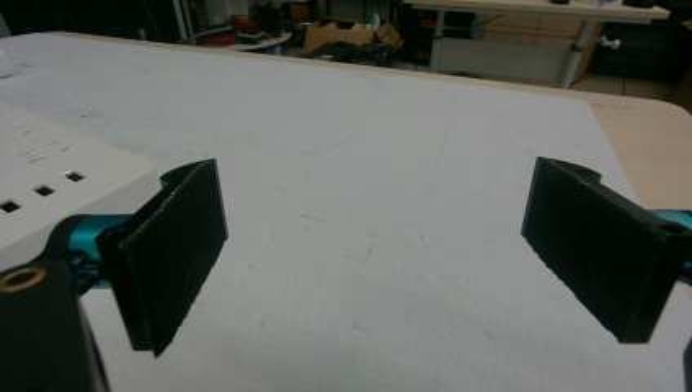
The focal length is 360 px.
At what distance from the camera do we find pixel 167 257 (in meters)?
0.071

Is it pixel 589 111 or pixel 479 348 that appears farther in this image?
pixel 589 111

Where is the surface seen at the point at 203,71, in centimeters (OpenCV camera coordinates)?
(-16.7, -14.6, 41.5)

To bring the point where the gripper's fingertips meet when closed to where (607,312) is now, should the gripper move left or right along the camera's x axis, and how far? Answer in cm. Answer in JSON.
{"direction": "right", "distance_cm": 4.5}

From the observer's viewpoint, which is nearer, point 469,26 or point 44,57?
point 44,57

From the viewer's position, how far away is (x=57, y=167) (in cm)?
18.4

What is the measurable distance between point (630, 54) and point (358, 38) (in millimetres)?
1561

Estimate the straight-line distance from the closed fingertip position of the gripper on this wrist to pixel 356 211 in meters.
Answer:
0.093

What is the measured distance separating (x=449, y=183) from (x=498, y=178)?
1.37 inches

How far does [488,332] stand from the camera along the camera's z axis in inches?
5.64

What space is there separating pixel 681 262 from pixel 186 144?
0.279m

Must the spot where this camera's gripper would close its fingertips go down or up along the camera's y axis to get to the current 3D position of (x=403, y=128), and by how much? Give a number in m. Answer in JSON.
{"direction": "up", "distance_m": 0.063}

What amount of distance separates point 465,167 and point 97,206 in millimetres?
216

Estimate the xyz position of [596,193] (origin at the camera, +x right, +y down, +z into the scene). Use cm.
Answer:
(5.4, 0.0, 7.5)

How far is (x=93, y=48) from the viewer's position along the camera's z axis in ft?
1.635

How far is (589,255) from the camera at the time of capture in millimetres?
77

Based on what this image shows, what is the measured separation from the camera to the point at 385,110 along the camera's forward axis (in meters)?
0.325

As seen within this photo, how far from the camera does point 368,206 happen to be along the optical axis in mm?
209

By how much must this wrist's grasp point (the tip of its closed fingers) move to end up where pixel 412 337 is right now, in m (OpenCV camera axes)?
(0.018, 0.050, 0.029)

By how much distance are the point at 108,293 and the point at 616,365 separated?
20.8 centimetres

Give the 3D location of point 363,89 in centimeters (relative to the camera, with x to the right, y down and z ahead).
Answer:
(1.8, -11.1, 36.9)

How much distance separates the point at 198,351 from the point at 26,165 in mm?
144

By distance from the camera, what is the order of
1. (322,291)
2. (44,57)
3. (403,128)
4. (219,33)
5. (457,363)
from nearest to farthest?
1. (457,363)
2. (322,291)
3. (403,128)
4. (44,57)
5. (219,33)

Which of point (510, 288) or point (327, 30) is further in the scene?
point (327, 30)

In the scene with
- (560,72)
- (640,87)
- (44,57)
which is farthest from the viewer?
(640,87)

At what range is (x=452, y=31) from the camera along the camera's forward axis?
7.984ft

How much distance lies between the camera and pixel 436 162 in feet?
0.821
